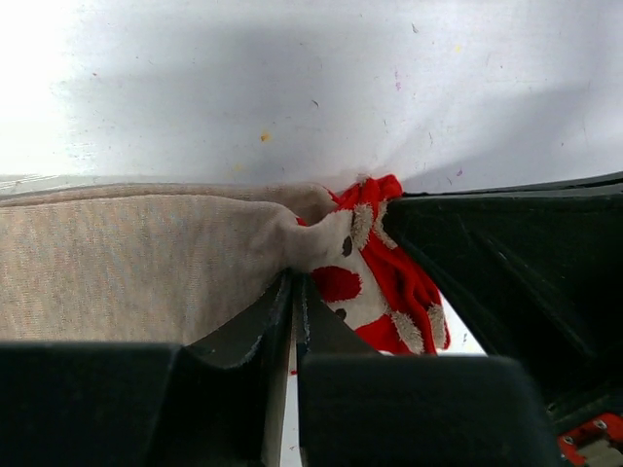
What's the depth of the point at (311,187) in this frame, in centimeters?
about 14.4 centimeters
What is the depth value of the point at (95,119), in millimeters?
about 110 millimeters
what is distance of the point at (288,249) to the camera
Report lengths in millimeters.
about 138 millimeters
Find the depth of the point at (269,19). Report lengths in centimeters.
about 12.1 centimeters
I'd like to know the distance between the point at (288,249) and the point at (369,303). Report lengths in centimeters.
about 4.4 centimeters
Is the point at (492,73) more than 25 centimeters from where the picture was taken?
nope
